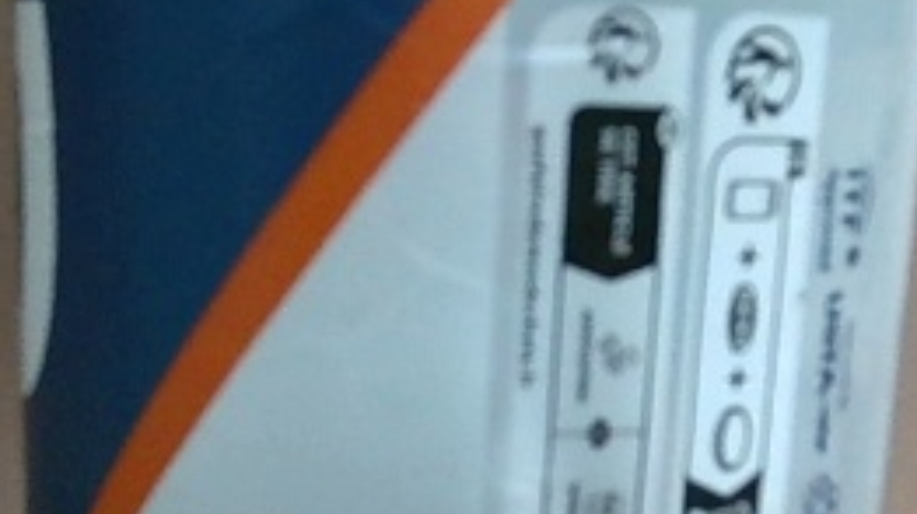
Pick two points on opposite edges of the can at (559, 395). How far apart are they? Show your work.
True size ~ 6.6 cm
Edges: (29, 395), (890, 395)
Size in pixels = 890 - 29 = 861 px
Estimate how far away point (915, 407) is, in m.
0.169
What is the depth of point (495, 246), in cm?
8.6
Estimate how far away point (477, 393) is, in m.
0.087
